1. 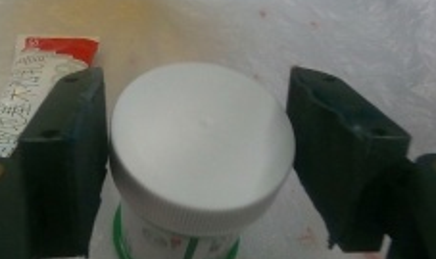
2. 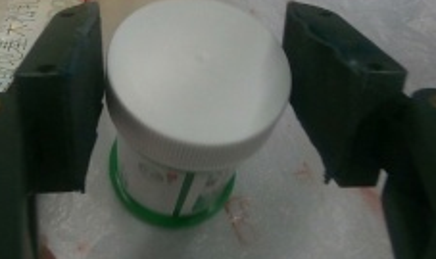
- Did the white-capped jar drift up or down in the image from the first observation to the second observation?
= up
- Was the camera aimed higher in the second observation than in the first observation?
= no
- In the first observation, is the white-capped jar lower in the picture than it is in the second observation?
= yes
